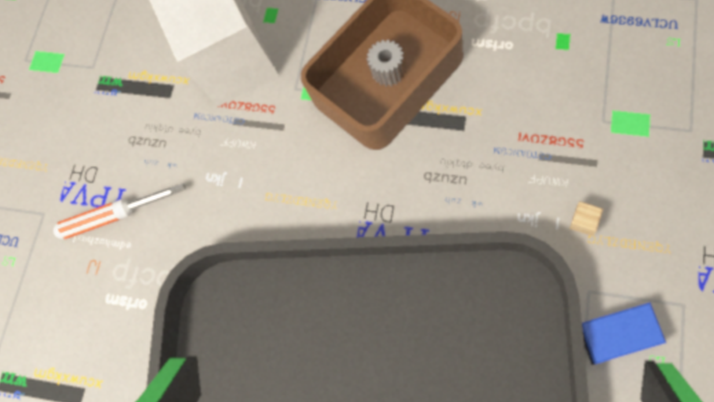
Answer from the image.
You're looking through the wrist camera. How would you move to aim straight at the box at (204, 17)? 5.8 in to the left, 2.2 in up.
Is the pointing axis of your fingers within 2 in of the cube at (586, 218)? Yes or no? No.
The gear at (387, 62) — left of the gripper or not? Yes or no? Yes.
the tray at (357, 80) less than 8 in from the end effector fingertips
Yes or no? No.
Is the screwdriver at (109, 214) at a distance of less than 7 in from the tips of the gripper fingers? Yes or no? No.
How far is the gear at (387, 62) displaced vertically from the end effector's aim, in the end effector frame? 0.9 in up.
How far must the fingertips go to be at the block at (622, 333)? 12.4 in.
